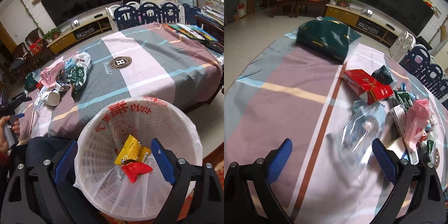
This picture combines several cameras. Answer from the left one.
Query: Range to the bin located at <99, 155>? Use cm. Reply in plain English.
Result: Relative to the camera, the bin located at <99, 155> sits at a depth of 29.6 cm.
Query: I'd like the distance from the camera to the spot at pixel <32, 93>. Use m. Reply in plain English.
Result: The z-distance from the camera to the spot at pixel <32, 93> is 0.504 m.
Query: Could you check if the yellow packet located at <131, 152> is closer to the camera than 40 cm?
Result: yes
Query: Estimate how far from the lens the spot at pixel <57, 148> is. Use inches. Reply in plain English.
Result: The camera sees the spot at pixel <57, 148> at a depth of 9.8 in.
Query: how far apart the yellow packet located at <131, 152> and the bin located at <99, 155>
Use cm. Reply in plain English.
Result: The 3D distance between the yellow packet located at <131, 152> and the bin located at <99, 155> comes to 9.5 cm.
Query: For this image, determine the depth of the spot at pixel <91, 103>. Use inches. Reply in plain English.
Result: From the viewpoint of this photo, the spot at pixel <91, 103> is 11.8 in away.
